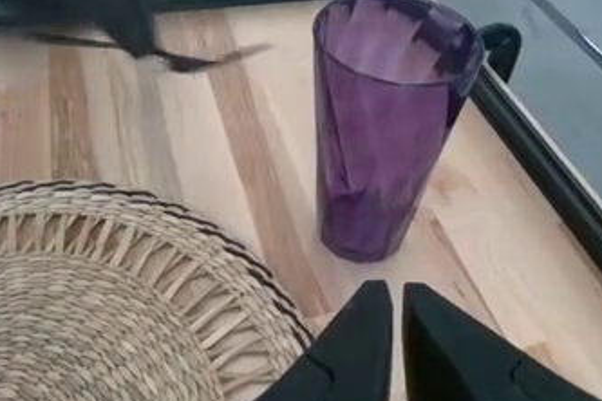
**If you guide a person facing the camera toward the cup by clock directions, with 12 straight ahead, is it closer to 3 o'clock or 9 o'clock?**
9 o'clock

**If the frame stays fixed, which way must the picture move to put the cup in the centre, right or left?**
left

